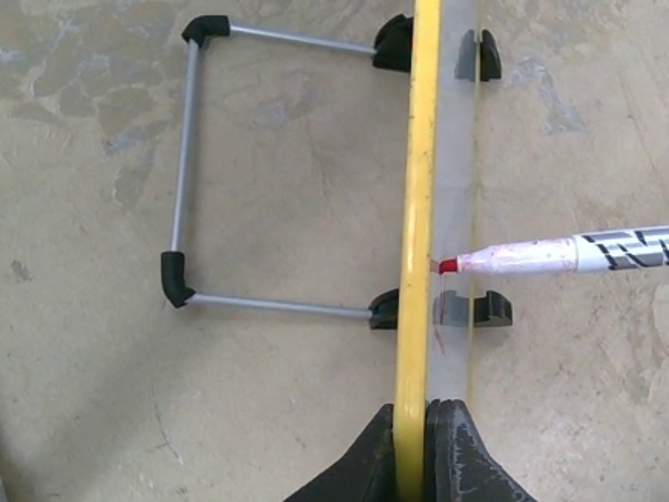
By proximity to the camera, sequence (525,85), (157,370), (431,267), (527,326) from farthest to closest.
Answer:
(525,85) → (527,326) → (157,370) → (431,267)

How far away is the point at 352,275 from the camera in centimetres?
34.6

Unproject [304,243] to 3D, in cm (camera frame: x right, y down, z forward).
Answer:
(-1.4, -0.3, 34.9)

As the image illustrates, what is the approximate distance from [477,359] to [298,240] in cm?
11.2

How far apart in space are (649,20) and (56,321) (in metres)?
0.397

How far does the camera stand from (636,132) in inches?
15.59

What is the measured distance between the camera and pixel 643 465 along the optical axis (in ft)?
1.093

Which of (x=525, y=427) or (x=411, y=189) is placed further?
(x=525, y=427)

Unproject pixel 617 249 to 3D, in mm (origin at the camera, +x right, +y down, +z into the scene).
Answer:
(68, -1, 151)

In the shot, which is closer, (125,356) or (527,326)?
(125,356)

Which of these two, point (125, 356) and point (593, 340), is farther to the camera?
point (593, 340)

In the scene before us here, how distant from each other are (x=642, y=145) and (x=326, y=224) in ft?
0.681

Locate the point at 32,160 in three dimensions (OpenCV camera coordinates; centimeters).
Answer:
(-13.8, -4.1, 34.4)

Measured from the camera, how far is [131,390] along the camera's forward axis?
12.52 inches

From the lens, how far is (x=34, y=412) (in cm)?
31.1

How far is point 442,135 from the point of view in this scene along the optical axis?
152 millimetres

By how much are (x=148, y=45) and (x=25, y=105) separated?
0.065m

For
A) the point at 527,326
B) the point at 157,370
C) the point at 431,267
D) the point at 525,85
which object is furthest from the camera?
the point at 525,85

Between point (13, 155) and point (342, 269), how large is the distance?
0.528 ft

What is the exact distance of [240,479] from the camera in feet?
1.019

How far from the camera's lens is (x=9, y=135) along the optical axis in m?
0.347

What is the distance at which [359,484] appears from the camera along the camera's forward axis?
93 mm

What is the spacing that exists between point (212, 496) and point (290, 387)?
6.0 centimetres
